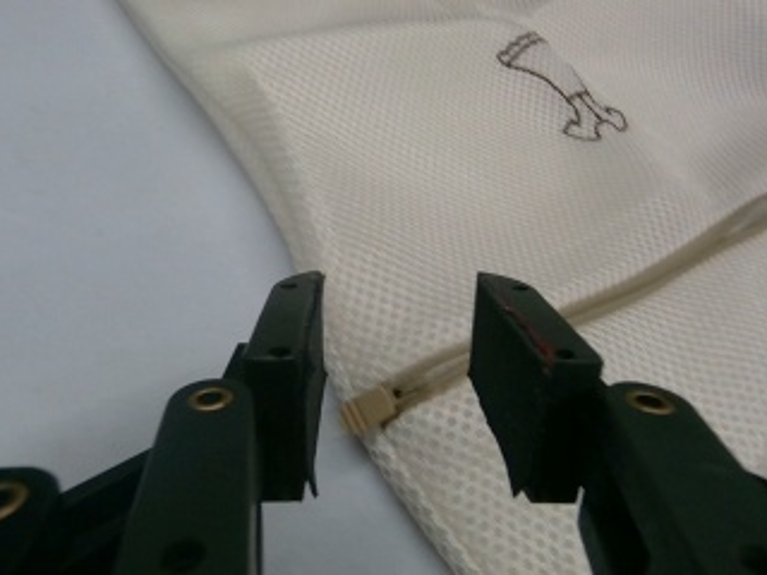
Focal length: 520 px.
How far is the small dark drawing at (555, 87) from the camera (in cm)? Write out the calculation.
True size ≈ 6.9 cm
Opposite edges: (509, 44), (598, 127)
Apparent size = sqrt((598 - 509)^2 + (127 - 44)^2) = 122 px
Distance from the camera = focal length * true size / apparent size = 520 * 6.9 / 122 = 29.4 cm
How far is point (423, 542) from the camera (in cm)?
14.9
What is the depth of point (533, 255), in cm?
21.6
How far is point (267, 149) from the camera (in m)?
0.211
